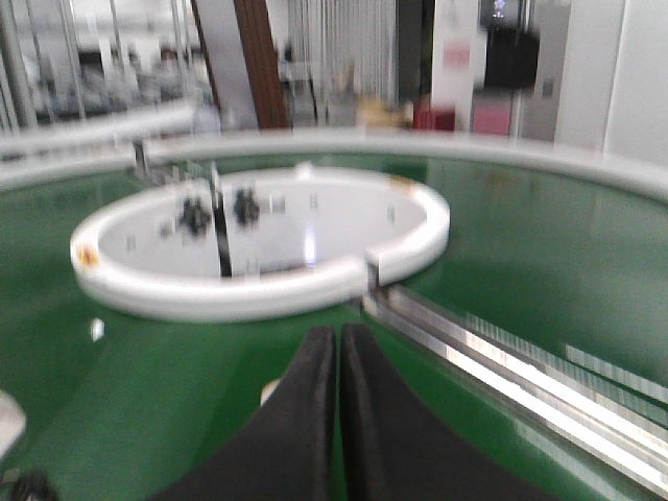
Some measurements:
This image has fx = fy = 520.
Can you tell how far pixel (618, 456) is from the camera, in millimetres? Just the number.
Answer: 434
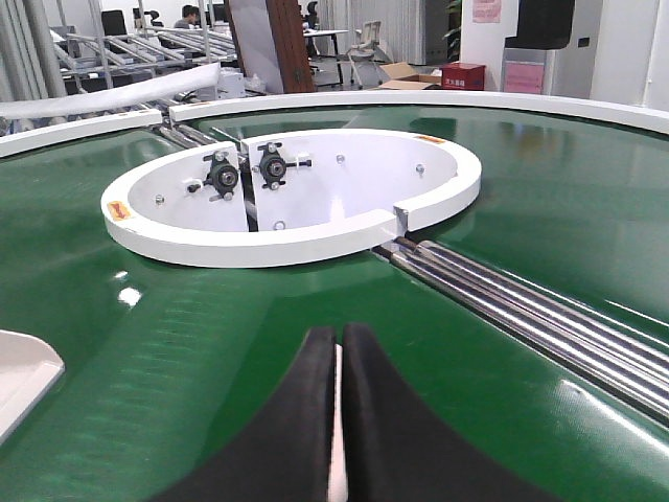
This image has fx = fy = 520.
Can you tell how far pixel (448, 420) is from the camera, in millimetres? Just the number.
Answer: 409
